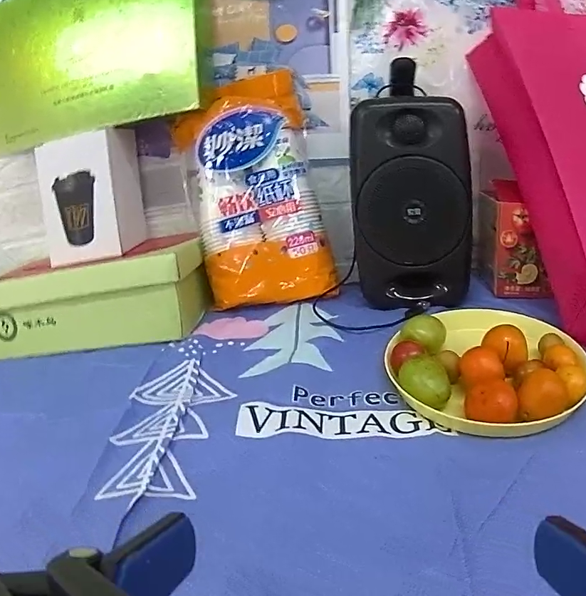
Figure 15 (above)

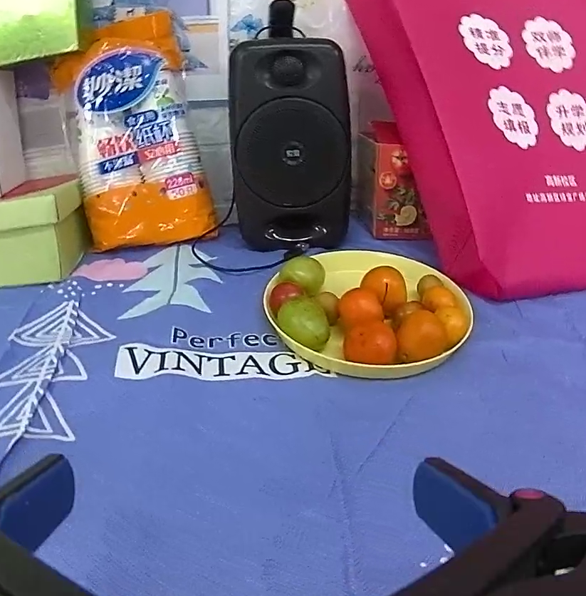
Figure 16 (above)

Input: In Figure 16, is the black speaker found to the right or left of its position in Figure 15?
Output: Left.
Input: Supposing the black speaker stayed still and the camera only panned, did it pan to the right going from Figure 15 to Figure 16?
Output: Yes.
